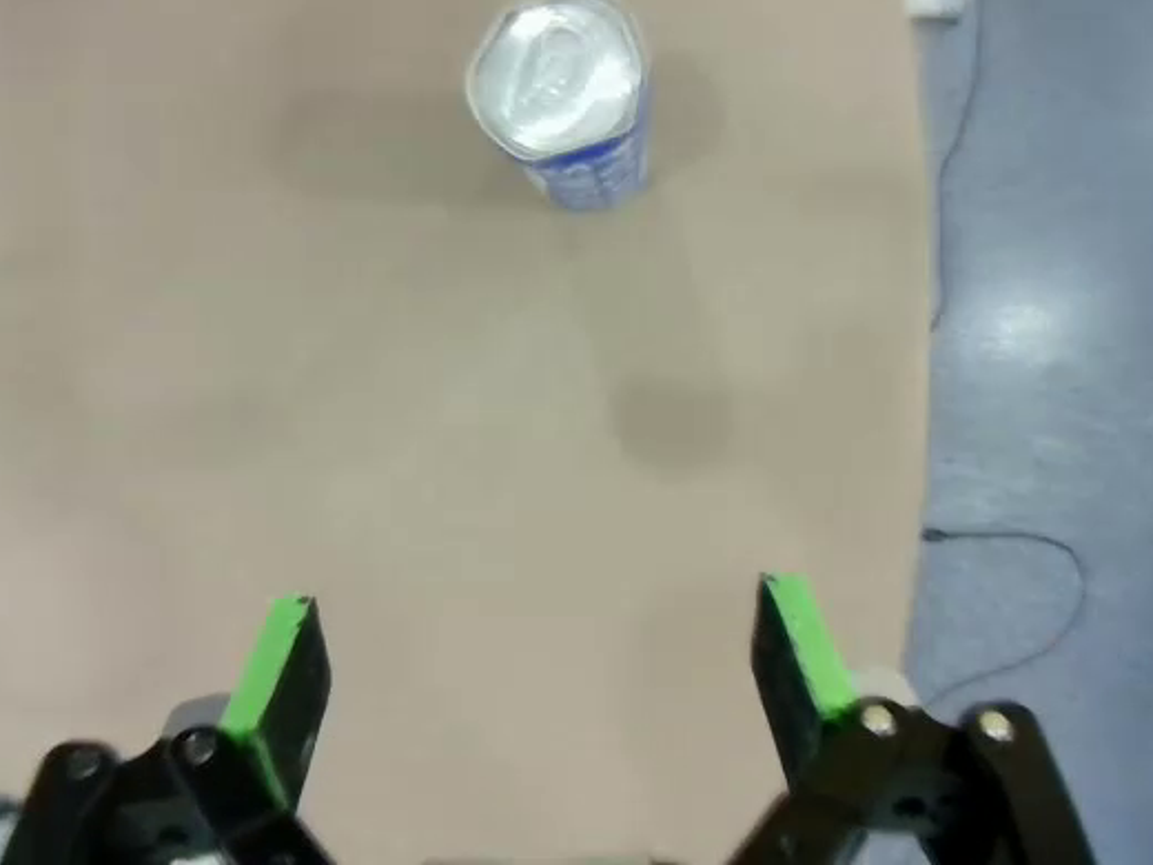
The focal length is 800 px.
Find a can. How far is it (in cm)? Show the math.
Location: (555, 87)
Opposite edges: (468, 99), (646, 99)
Apparent span = 646 - 468 = 178 px
Physical span ~ 5.2 cm
Depth = focal length * physical span / apparent span = 800 * 5.2 / 178 = 23.4 cm
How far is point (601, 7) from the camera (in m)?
0.216
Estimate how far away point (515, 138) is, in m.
0.227
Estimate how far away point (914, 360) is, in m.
0.315
